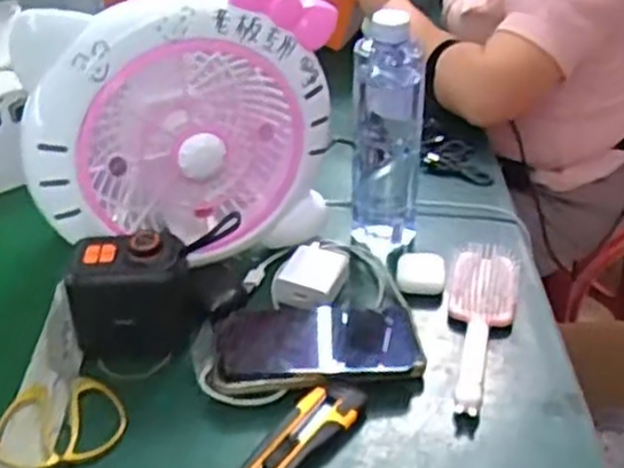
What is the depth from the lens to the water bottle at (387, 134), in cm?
75.1
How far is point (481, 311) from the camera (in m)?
0.68
